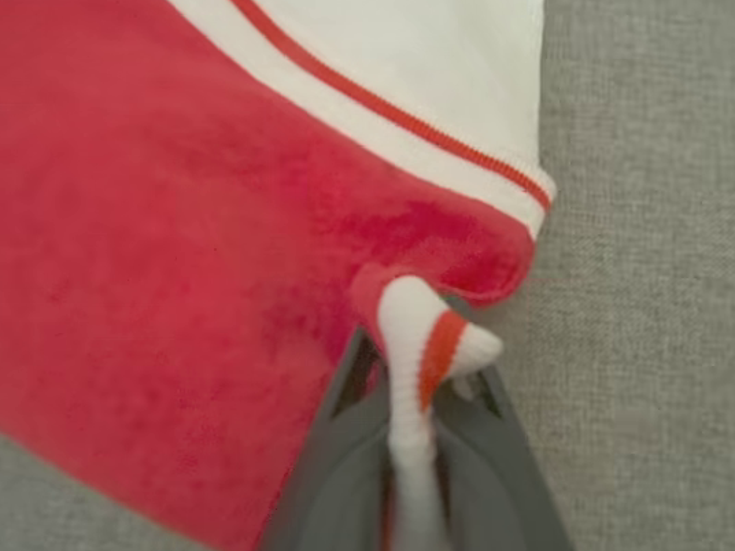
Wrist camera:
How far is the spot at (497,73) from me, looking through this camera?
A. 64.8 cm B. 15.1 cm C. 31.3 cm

B. 15.1 cm

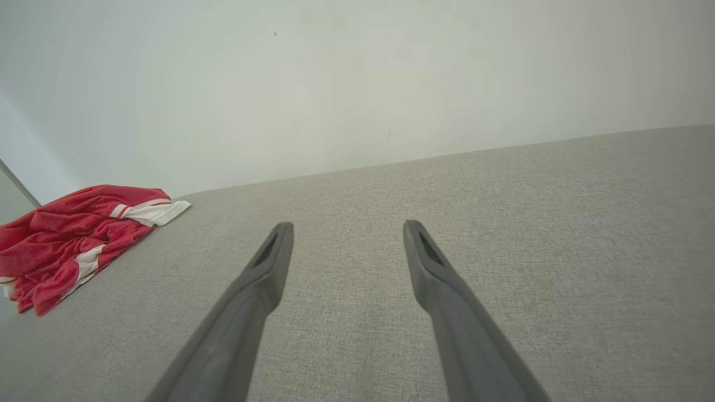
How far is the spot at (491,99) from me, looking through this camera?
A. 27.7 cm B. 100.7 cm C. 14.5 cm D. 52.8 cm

D. 52.8 cm

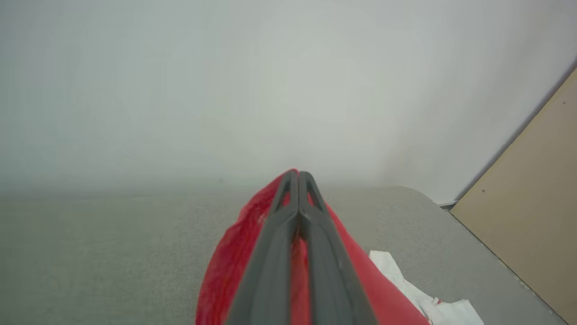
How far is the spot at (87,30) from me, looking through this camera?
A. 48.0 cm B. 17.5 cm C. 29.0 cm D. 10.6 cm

C. 29.0 cm

